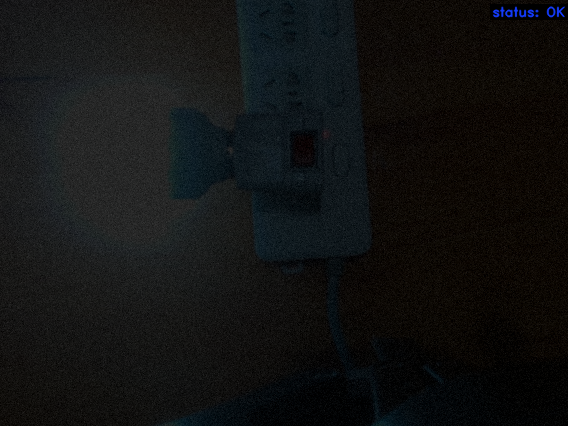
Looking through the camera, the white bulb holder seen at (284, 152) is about 12 in away.
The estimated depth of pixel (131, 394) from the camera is 16 in.
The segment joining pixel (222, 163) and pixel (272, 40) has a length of 4 in.
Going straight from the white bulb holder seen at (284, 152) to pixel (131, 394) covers 8 in.
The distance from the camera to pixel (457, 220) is 16 in.
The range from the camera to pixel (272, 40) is 15 in.
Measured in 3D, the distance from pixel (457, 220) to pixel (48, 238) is 10 in.
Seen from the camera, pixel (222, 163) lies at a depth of 13 in.
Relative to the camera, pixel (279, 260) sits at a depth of 15 in.
